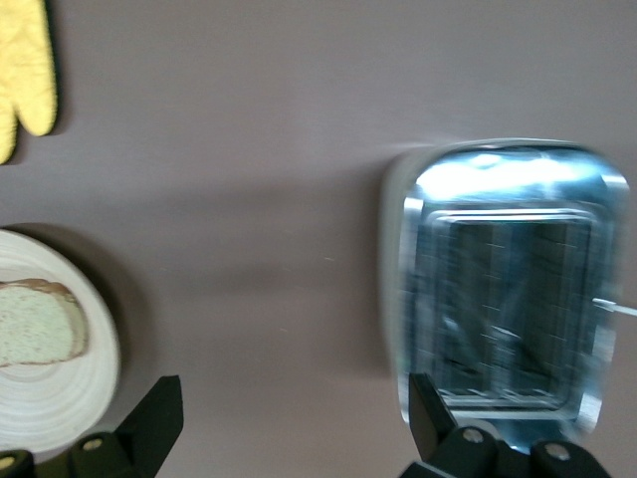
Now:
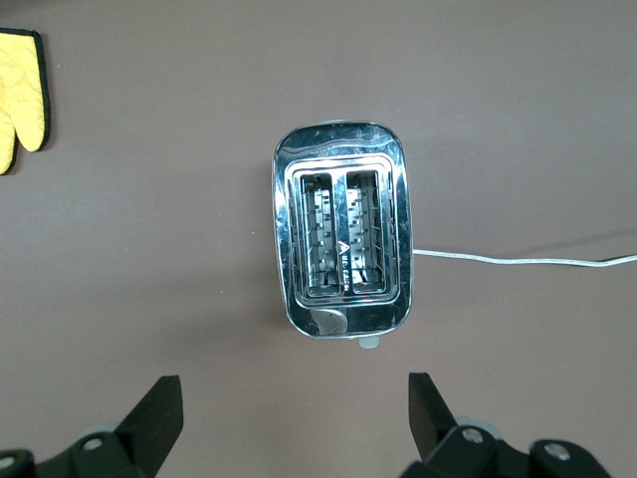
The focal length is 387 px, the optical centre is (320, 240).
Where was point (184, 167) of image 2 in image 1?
[241, 167]
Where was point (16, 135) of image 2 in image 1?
[16, 113]
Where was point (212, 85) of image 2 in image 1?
[284, 52]
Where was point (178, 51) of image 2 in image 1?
[238, 0]
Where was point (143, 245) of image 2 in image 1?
[184, 265]
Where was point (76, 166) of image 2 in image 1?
[96, 158]
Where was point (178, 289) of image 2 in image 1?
[227, 323]
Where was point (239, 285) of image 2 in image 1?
[306, 323]
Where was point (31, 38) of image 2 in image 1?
out of view
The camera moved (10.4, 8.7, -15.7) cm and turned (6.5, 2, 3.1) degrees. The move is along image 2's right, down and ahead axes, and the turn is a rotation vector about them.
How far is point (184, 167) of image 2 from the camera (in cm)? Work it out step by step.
Same point in image 1: (241, 167)
Lens distortion: small
Without the rotation = (241, 167) rotated by (-6.5, -2, -3.1) degrees = (225, 216)
Parallax in y = 216 - 167 = 49 px
Pixels from centre = 216 - 240 = -24 px
Depth = (focal length · move down - pixels from centre · move ahead) / parallax = (387 · 8.7 - (-24) · (-15.7)) / 49 = (3366.9 - 376.8) / 49 = 2990.1 / 49 = 61.0 cm
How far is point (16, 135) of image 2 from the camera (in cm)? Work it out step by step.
Same point in image 1: (16, 113)
Lens distortion: small
Without the rotation = (16, 113) rotated by (-6.5, -2, -3.1) degrees = (-3, 174)
Parallax in y = 174 - 135 = 39 px
Pixels from centre = 174 - 240 = -66 px
Depth = (focal length · move down - pixels from centre · move ahead) / parallax = (387 · 8.7 - (-66) · (-15.7)) / 39 = (3366.9 - 1036.2) / 39 = 2330.7 / 39 = 59.8 cm
